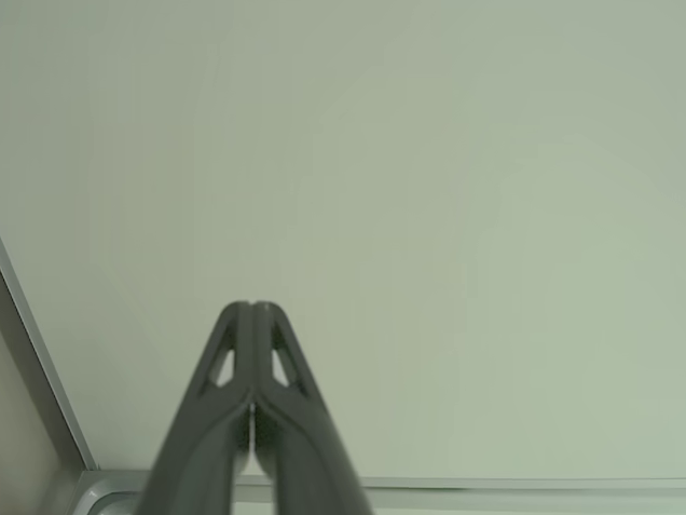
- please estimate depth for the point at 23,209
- The point at 23,209 lies at roughly 60.6 cm from the camera.
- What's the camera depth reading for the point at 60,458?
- Measured from the camera, the point at 60,458 is 87.2 cm away.
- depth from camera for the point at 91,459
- The scene depth at the point at 91,459 is 85.0 cm.
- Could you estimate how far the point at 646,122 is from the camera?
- The camera is separated from the point at 646,122 by 57.6 cm.
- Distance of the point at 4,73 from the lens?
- The depth of the point at 4,73 is 52.4 cm.
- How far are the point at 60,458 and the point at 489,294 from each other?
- The real-world distance between the point at 60,458 and the point at 489,294 is approximately 78.7 cm.
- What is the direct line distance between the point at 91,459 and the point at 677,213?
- A straight line from the point at 91,459 to the point at 677,213 would be 91.9 cm long.
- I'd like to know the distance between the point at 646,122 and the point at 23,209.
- The Euclidean distance from the point at 646,122 to the point at 23,209 measures 69.9 cm.
